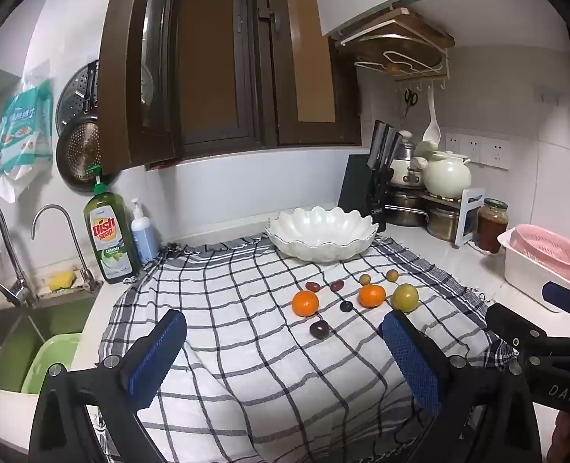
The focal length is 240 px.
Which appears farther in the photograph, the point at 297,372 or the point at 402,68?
the point at 402,68

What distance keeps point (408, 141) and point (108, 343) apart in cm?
98.0

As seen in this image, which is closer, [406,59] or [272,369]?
[272,369]

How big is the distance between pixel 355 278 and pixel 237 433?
1.196 ft

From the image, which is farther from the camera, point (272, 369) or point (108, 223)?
point (108, 223)

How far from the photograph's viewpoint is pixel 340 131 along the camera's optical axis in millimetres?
827

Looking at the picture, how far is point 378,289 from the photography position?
0.369 metres

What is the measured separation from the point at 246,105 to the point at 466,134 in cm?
76.3

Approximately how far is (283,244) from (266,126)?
42.3 centimetres

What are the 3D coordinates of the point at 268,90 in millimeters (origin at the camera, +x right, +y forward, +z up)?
(-53, 680, 464)

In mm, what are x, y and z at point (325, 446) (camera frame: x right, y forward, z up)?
(44, 171, -224)

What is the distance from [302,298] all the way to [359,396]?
183 mm

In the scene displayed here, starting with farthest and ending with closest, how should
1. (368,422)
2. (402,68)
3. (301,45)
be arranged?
(301,45) > (402,68) > (368,422)

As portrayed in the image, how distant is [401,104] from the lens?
702mm

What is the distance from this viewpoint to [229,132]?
75.3cm

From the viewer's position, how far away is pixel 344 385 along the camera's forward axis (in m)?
0.239

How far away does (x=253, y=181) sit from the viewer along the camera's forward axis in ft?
2.265

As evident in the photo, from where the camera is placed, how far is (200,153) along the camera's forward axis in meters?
0.721

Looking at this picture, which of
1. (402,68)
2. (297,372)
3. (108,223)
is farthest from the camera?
(402,68)

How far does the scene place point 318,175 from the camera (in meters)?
0.773

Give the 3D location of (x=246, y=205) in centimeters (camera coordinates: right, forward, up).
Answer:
(-11.6, 70.5, 7.7)

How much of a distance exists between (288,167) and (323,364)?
581 mm

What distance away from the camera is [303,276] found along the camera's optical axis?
49.1 cm
